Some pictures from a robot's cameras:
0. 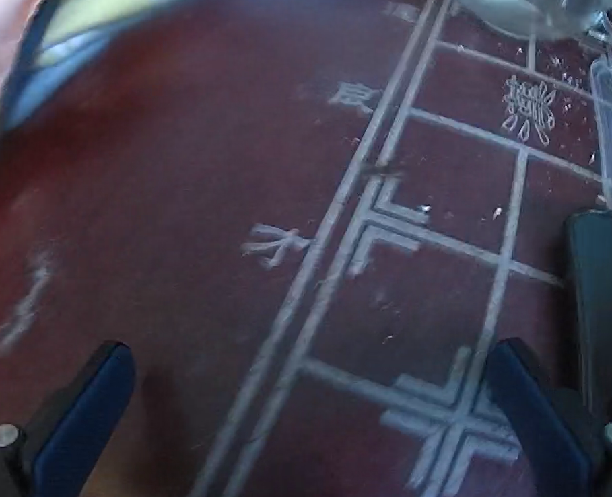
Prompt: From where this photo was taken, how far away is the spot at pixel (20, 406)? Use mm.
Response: 109 mm

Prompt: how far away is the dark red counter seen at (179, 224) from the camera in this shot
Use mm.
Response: 131 mm

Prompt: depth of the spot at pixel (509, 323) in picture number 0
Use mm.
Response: 108 mm

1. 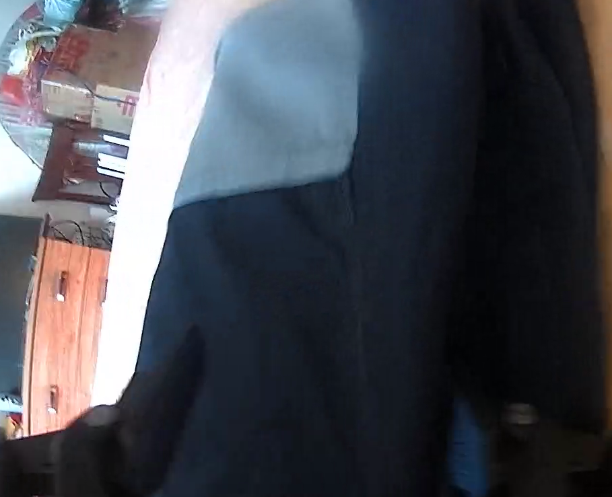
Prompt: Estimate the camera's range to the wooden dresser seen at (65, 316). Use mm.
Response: 1449 mm

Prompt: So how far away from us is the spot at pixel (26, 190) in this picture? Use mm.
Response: 1850 mm

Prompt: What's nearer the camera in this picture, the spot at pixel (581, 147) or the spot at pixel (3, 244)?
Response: the spot at pixel (581, 147)

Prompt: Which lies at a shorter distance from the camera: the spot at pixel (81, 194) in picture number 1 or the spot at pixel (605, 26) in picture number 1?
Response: the spot at pixel (605, 26) in picture number 1

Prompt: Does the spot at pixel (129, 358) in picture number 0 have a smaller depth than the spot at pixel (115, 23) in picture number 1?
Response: yes

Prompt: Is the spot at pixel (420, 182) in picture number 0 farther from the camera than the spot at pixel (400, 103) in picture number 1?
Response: yes

